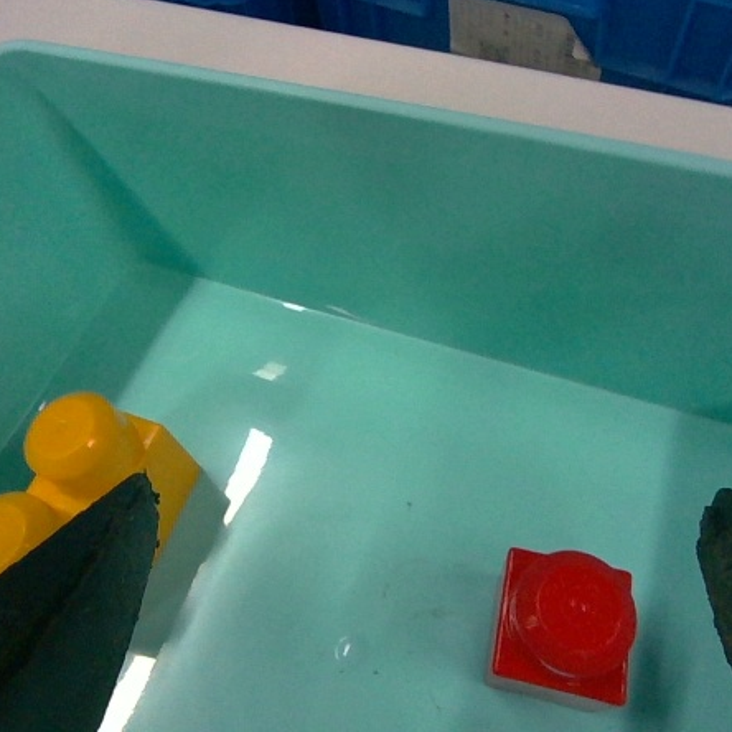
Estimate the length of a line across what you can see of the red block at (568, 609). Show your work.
True size ≈ 3.4 cm
Endpoints: (557, 691), (577, 551)
Size in pixels = √((577 - 557)² + (691 - 551)²) = 141 px
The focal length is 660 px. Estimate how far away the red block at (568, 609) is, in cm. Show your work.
Distance = focal length · true size / size in pixels = 660 · 3.4 / 141 = 15.9 cm
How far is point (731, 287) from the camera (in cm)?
17.1
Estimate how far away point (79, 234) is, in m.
0.250
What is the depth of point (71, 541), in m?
0.081
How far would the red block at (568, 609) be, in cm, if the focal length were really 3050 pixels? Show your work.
Distance = focal length · true size / size in pixels = 3050 · 3.4 / 141 = 73.5 cm
